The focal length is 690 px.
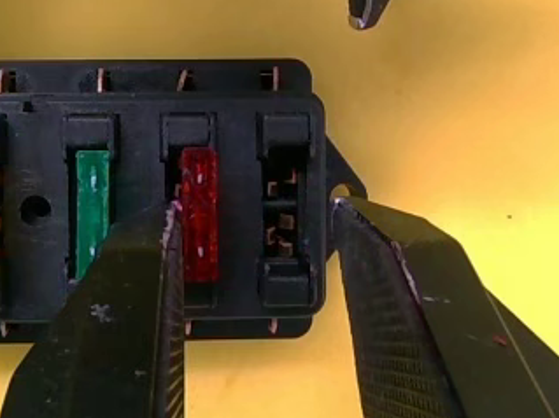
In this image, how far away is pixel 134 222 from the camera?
0.301ft

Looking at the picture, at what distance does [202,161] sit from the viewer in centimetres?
11.1

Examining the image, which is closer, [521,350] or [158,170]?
[521,350]

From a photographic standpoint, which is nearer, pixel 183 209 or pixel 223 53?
pixel 183 209

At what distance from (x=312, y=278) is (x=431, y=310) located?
0.151ft

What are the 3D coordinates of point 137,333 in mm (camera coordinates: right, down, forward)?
(-14, 12, 67)

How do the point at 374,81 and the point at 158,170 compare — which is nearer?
the point at 158,170

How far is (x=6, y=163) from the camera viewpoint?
0.110 m

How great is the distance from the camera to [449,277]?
0.251ft

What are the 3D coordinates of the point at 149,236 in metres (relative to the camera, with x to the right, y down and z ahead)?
(-0.017, 0.003, 0.086)

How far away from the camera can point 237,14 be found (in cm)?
14.0

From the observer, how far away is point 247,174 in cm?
11.5

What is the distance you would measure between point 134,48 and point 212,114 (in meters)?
0.034

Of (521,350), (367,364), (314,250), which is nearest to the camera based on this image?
(521,350)

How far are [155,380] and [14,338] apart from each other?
2.75 inches

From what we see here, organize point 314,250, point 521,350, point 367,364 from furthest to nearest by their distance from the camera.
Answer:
point 314,250 → point 367,364 → point 521,350

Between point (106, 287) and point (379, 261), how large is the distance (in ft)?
0.105

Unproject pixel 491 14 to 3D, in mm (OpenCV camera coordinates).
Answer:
(45, -42, 150)

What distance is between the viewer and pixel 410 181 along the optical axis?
14.8 centimetres

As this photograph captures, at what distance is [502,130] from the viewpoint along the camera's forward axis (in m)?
0.152

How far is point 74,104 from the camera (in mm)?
111

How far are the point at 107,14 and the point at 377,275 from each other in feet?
0.273
